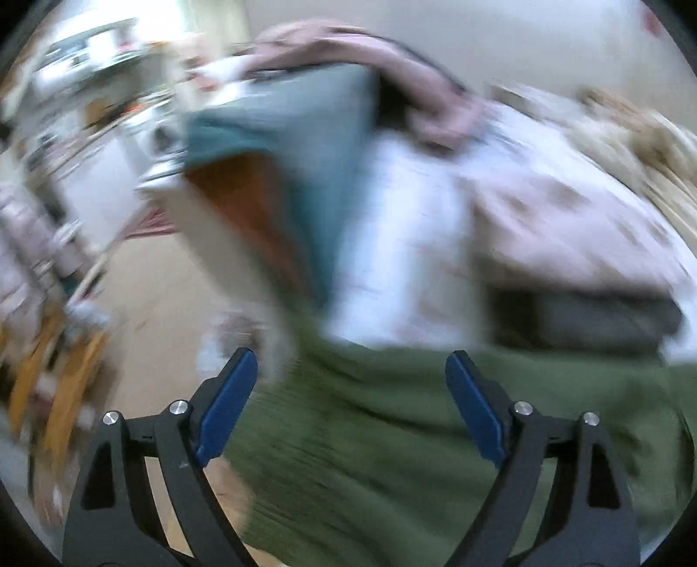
distance camera point (437, 85)
[m] No need to be exact.
Answer:
The depth is 0.46 meters.
does the camera sit more than 0.085 meters from point (321, 119)
Answer:
yes
Where along the depth axis is point (236, 163), counting from the camera? [m] No need to be exact.
Answer:
I'd say 0.13 meters.
nearer the camera? point (527, 189) or point (432, 158)
Answer:
Point (527, 189) sits closer.
Point (369, 301) is how far from the camera? [m] No need to be exact.
Answer:
Maybe 0.25 meters.
